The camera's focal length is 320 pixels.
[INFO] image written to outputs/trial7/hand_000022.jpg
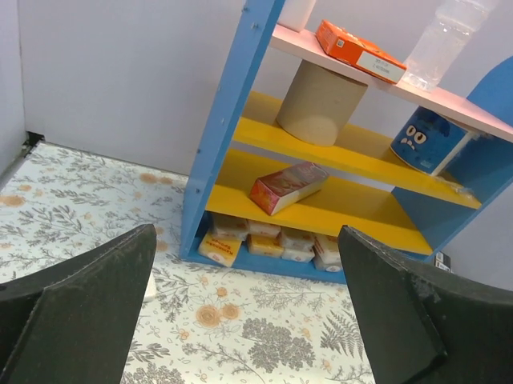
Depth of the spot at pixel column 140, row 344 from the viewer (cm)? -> 43.7 centimeters
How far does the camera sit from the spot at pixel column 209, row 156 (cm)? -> 48.2 centimeters
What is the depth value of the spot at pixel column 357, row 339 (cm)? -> 58.2 centimeters
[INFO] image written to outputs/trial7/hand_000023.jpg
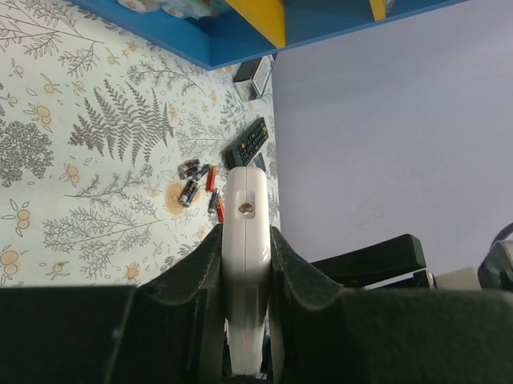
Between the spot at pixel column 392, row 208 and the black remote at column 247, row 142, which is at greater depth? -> The spot at pixel column 392, row 208
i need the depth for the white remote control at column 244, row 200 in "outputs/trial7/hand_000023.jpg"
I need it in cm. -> 11.6 centimeters
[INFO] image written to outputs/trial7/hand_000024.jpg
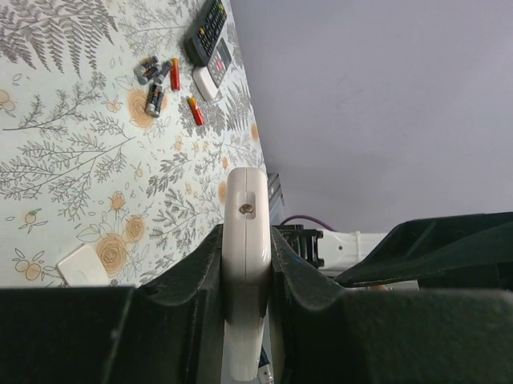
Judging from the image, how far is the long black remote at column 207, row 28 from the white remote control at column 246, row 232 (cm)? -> 47.3 centimeters
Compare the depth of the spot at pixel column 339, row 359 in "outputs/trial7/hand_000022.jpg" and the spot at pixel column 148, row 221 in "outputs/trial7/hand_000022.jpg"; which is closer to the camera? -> The spot at pixel column 339, row 359 in "outputs/trial7/hand_000022.jpg"
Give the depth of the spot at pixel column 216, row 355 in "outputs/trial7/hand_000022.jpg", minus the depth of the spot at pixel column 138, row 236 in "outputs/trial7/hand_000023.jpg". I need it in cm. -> 8.6 centimeters
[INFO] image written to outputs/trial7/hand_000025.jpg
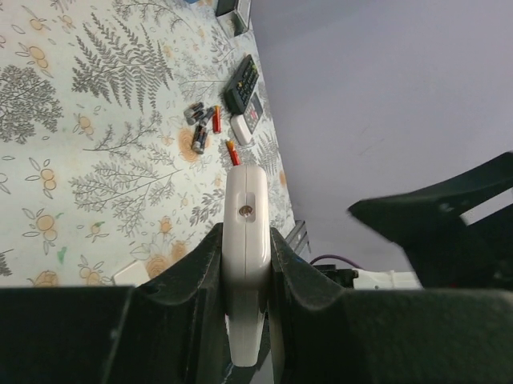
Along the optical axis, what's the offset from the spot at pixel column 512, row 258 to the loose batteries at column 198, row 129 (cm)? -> 22.5 centimeters
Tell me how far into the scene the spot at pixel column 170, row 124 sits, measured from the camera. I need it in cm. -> 38.1 centimeters
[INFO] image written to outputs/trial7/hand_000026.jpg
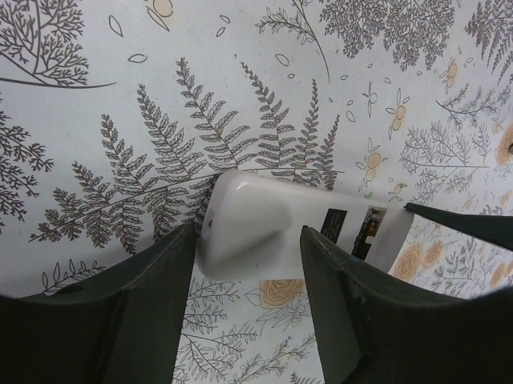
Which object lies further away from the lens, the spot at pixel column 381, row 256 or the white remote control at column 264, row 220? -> The spot at pixel column 381, row 256
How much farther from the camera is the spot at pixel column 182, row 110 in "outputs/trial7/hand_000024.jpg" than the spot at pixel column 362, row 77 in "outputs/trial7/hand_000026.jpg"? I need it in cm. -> 26.8 centimeters
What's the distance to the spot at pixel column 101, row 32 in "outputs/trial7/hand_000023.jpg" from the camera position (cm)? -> 34.4 centimeters
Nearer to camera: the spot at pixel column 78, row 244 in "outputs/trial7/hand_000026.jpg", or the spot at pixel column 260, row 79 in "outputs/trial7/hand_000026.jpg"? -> The spot at pixel column 78, row 244 in "outputs/trial7/hand_000026.jpg"
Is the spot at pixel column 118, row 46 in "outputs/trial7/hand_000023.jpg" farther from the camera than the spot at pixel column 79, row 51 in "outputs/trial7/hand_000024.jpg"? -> Yes
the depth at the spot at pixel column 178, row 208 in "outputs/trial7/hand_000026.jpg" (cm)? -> 14.5 centimeters
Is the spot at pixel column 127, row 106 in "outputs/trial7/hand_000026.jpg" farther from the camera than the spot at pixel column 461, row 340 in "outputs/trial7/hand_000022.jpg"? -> Yes
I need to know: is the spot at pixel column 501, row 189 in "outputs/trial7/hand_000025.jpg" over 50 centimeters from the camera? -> No
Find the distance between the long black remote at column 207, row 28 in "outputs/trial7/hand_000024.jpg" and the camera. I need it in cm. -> 48.7 centimeters
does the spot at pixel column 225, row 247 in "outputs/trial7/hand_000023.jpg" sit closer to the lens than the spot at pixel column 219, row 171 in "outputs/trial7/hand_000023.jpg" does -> Yes
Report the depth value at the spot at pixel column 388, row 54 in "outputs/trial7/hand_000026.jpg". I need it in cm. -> 18.5 centimeters
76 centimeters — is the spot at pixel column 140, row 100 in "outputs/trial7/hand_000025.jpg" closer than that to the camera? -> Yes
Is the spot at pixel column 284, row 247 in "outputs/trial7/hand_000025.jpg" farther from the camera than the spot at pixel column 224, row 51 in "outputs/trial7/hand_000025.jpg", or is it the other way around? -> The spot at pixel column 224, row 51 in "outputs/trial7/hand_000025.jpg"
